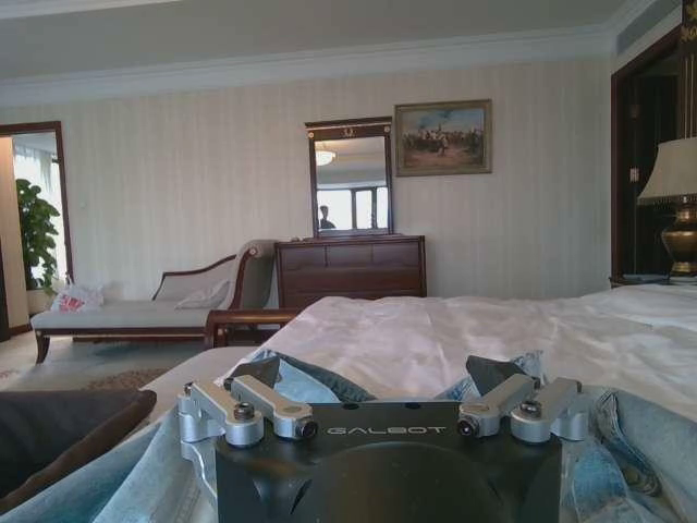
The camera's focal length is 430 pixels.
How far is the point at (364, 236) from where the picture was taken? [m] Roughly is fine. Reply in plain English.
Relative to the camera, the point at (364, 236) sits at a depth of 3.4 m.
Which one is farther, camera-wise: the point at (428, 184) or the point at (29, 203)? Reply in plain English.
Of the point at (428, 184) and the point at (29, 203), the one sitting further away is the point at (29, 203).
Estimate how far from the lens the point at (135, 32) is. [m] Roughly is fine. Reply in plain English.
Relative to the camera, the point at (135, 32) sits at a depth of 3.1 m.
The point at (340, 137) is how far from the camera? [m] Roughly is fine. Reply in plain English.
The distance from the camera to the point at (340, 137) is 3.7 m.
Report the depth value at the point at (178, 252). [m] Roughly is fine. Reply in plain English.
From the viewpoint of this photo, the point at (178, 252) is 3.9 m away.
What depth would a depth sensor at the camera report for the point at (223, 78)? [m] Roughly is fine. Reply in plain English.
From where the picture was taken, the point at (223, 78) is about 3.8 m away.
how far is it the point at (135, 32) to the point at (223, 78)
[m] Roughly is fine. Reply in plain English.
The 3D distance between the point at (135, 32) and the point at (223, 78) comes to 0.8 m.
